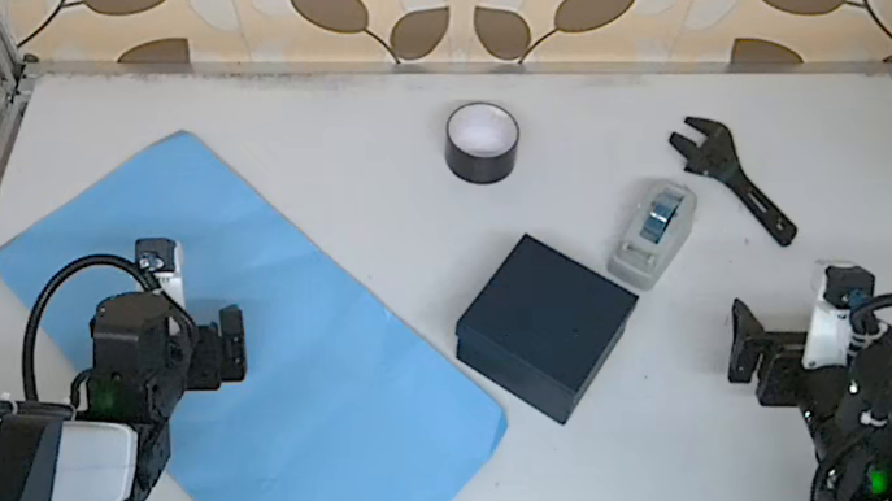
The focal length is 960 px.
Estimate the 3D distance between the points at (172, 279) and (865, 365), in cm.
57.5
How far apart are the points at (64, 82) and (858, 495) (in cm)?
99.6
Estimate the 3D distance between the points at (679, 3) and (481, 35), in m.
0.249
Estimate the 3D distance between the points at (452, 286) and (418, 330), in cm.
6.4
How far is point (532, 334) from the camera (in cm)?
90.6
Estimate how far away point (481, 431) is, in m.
0.920
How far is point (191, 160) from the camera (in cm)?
114.9
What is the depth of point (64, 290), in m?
0.843
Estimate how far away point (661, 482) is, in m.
0.893
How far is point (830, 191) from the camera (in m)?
1.103
